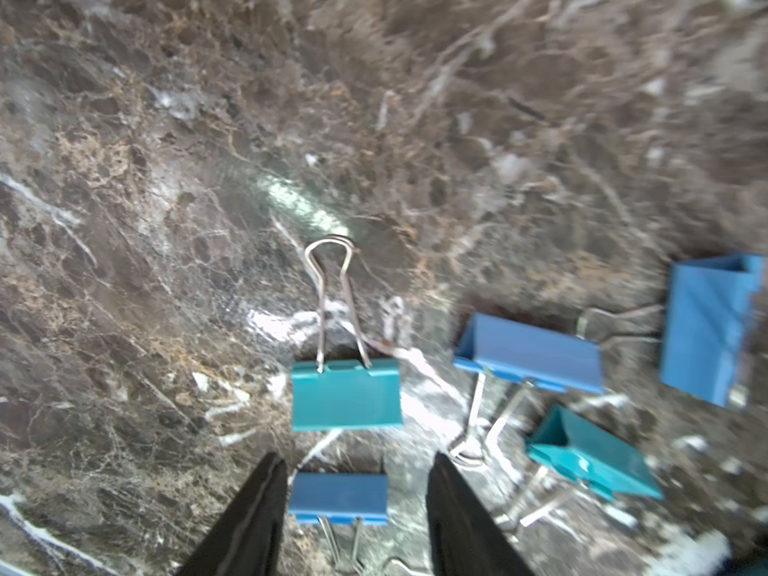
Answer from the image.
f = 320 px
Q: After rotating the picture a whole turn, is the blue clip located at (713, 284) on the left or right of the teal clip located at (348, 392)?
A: Right
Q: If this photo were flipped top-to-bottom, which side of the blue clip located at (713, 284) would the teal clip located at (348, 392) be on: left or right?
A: Left
